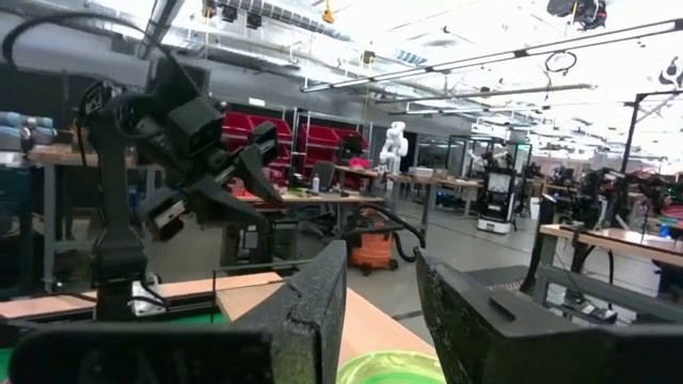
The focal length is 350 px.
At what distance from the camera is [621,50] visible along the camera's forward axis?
400.8 centimetres

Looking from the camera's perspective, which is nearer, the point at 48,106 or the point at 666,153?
the point at 48,106

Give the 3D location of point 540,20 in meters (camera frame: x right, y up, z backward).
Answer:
(2.257, 1.981, -3.924)

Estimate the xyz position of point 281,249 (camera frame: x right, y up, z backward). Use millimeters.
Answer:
(-565, -503, -3157)

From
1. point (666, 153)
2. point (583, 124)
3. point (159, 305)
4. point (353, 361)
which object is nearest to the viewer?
point (353, 361)

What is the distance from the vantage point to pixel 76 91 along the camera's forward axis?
3.516m

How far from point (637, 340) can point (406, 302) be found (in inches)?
113.34

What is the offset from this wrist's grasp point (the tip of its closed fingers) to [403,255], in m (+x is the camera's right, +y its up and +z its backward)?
(0.631, -0.632, -3.547)

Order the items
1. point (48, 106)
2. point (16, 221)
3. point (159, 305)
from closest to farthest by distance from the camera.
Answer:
point (159, 305) < point (16, 221) < point (48, 106)

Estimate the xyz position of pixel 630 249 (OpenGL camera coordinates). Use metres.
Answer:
(1.583, -0.304, -1.892)

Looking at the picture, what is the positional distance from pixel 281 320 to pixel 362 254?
3.294 m

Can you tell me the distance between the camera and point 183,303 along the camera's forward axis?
69.4cm

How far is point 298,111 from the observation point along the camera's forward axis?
4757 millimetres

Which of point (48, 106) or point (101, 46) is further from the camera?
point (101, 46)

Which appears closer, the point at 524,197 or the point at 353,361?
the point at 353,361

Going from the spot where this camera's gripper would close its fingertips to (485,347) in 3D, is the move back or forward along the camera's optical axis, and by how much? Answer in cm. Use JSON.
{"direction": "back", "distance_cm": 4.6}

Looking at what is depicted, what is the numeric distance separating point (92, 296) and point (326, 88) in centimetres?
497.6

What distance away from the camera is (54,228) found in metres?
2.191

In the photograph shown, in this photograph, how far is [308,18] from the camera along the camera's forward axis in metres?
4.016

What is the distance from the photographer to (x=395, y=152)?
11.818ft

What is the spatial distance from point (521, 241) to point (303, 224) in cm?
325.8

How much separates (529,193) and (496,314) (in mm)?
6243

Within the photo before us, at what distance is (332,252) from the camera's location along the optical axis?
0.098 m

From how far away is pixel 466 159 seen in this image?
18.335ft

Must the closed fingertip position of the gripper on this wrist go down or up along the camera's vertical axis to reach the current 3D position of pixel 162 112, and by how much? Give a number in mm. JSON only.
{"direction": "up", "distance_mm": 111}

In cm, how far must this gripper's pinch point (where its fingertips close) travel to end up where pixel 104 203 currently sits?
64.4

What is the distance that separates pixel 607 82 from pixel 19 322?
5.961 m
